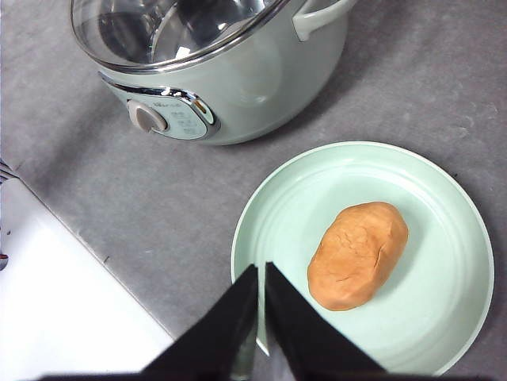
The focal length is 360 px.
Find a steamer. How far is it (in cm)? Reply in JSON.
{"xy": [215, 71], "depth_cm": 27.5}
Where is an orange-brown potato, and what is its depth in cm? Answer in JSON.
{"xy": [356, 254], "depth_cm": 24.8}
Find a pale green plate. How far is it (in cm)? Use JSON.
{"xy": [444, 206], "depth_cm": 28.9}
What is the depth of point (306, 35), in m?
0.279
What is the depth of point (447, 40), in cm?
35.5
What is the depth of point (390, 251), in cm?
25.0
